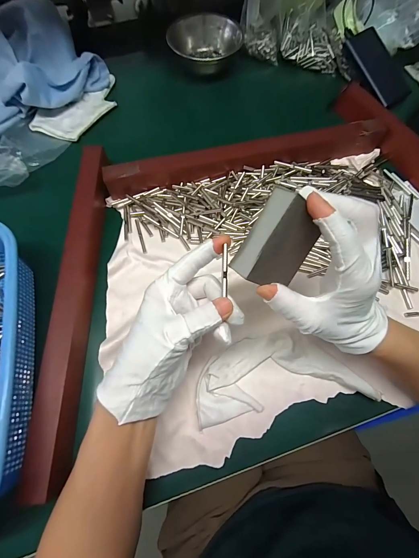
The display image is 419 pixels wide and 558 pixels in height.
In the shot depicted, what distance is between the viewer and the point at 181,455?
0.848ft

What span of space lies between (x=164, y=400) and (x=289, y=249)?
157 millimetres

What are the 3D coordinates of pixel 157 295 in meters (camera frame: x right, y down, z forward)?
(-0.042, 0.013, 0.211)

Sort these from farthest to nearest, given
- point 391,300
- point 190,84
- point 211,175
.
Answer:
1. point 190,84
2. point 211,175
3. point 391,300

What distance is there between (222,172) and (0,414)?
0.359 meters

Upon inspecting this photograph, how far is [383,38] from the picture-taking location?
0.449 meters

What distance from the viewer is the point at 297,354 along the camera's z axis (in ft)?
0.945

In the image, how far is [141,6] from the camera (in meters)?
0.493

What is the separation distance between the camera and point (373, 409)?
27.7 centimetres

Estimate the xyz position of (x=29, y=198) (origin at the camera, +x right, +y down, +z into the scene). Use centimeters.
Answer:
(-27.4, -12.4, 40.1)

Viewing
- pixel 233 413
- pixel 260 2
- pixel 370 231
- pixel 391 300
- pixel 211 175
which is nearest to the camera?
pixel 370 231

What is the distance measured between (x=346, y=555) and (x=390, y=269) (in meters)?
0.281

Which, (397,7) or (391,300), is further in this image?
(397,7)

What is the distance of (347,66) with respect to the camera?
1.491 feet

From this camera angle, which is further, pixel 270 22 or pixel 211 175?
pixel 270 22

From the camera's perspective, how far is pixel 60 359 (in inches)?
10.22

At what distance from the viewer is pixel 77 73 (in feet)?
1.371

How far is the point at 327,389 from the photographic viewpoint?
28.0cm

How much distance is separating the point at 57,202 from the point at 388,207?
49.3 centimetres

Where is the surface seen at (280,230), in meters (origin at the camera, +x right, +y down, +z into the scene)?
(0.050, -0.034, 0.185)

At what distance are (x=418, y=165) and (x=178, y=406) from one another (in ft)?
1.489

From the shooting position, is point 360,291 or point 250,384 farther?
point 250,384

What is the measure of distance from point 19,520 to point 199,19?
0.695 m
